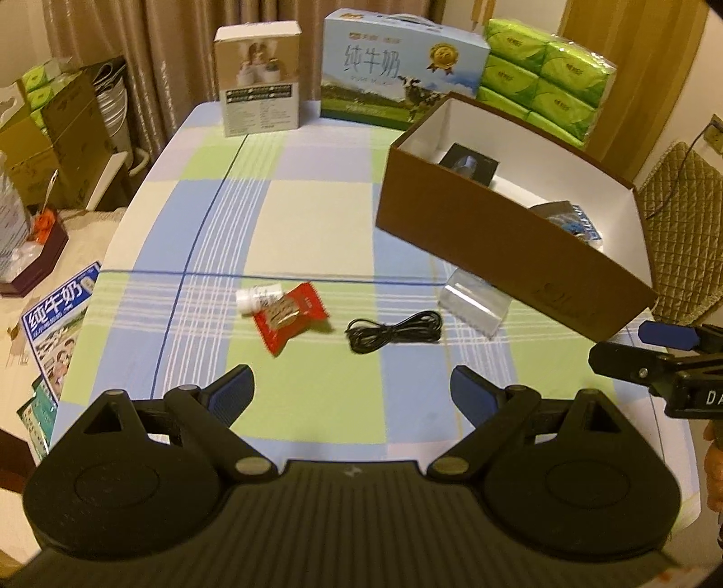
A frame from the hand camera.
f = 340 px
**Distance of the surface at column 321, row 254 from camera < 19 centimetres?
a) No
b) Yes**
a

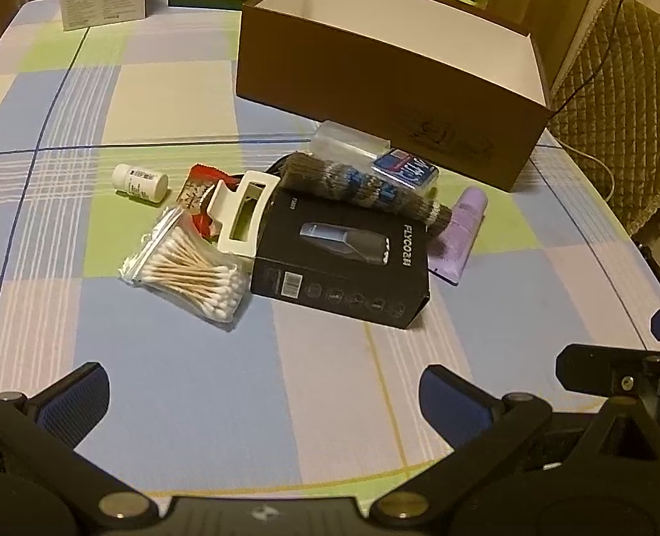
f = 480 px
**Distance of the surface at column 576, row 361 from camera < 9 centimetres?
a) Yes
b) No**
b

